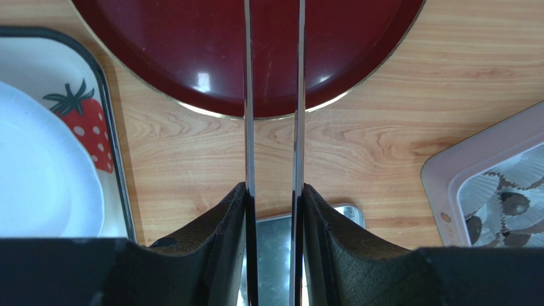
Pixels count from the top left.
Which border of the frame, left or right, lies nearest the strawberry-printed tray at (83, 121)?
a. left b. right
a. left
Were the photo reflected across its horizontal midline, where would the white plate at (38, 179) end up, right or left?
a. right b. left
b. left
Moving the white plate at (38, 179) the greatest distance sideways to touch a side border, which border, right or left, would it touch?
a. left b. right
b. right
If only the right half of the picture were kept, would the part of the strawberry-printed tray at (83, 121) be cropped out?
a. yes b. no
a. yes
